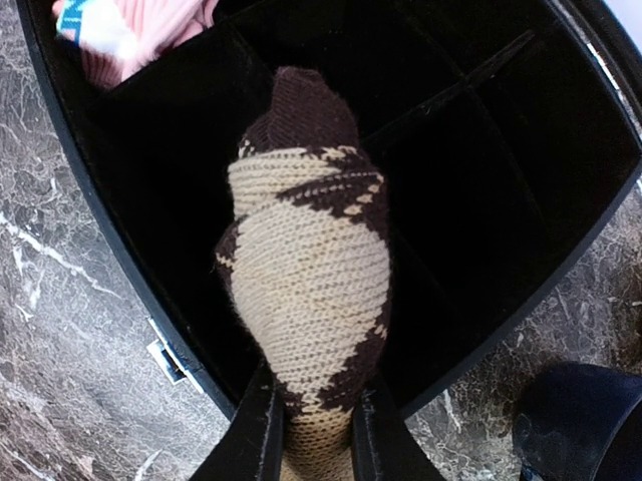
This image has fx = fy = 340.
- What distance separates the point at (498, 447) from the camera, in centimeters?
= 18.4
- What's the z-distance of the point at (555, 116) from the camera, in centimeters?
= 16.1
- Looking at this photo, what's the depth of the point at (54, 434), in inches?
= 6.4
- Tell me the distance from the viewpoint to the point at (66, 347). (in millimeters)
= 169
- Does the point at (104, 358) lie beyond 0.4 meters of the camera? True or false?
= False.
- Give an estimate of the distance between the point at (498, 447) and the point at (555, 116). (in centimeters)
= 21.9
